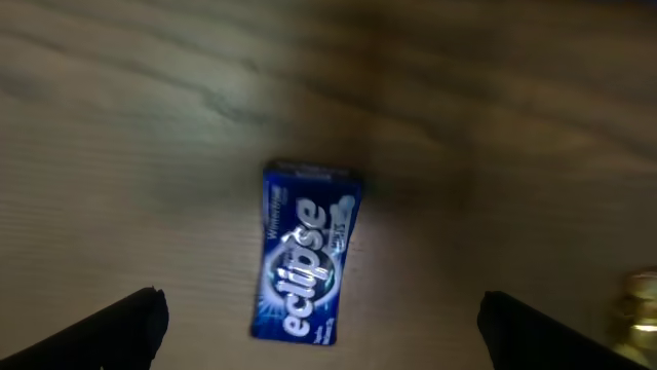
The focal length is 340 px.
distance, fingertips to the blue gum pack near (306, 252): 30 millimetres.
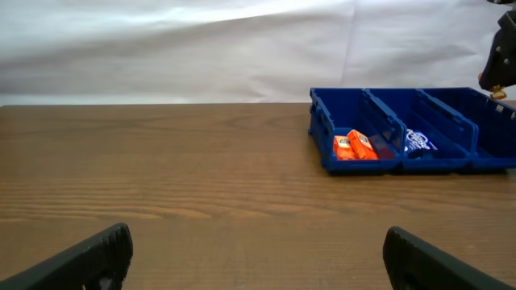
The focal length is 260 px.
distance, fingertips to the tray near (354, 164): 302 millimetres.
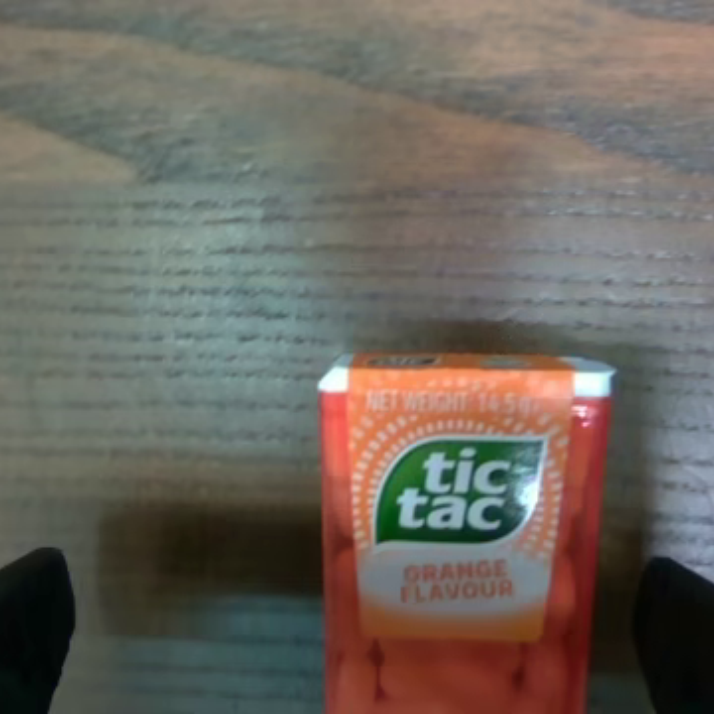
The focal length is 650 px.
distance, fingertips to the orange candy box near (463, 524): 28 millimetres.
